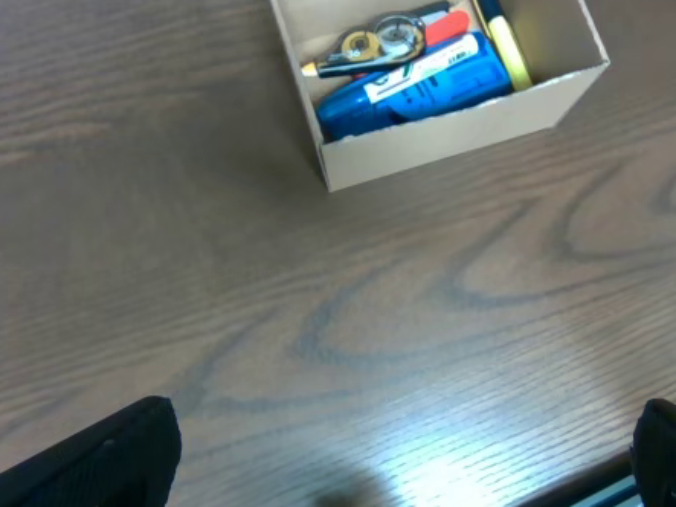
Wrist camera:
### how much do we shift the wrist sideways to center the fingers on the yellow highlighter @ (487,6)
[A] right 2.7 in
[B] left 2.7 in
[A] right 2.7 in

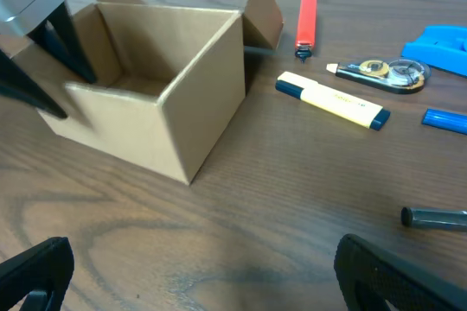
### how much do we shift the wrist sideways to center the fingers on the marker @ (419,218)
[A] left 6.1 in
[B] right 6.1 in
[B] right 6.1 in

